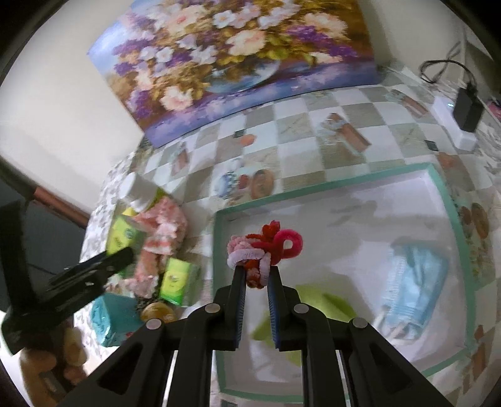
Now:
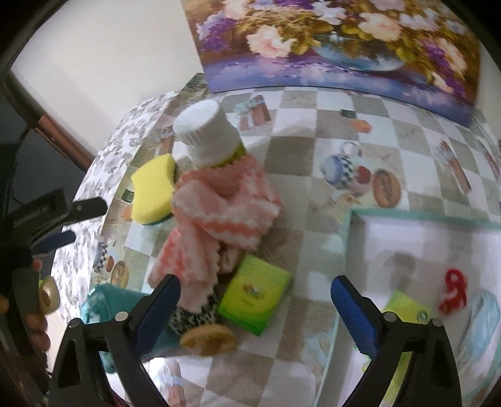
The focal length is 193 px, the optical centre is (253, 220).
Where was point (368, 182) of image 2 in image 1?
[246, 185]
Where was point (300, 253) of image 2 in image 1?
[203, 250]
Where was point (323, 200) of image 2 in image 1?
[215, 211]
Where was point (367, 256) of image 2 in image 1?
hidden
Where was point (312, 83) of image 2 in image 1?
[216, 116]
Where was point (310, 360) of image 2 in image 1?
hidden
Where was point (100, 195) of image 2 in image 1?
[99, 245]
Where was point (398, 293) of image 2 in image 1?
hidden
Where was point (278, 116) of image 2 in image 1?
[193, 156]
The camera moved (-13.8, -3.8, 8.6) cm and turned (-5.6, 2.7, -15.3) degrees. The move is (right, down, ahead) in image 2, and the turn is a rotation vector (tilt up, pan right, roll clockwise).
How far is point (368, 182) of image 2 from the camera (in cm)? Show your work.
In image 1: (246, 185)
Lens distortion: too large to triangulate
Depth: about 19.1 cm
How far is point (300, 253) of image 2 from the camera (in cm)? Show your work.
In image 1: (203, 250)
Lens distortion: small
With the camera's turn undone = (203, 250) rotated by (5.6, -2.7, 15.3) degrees = (190, 216)
Parallax in x = 190 - 300 = -110 px
Pixels from centre = 190 - 253 = -63 px
Depth = (focal length * move right - pixels from centre * move ahead) / parallax = (193 * (-13.8) - (-63) * 8.6) / (-110) = (-2663.4 - (-541.8)) / (-110) = -2121.6 / (-110) = 19.3 cm
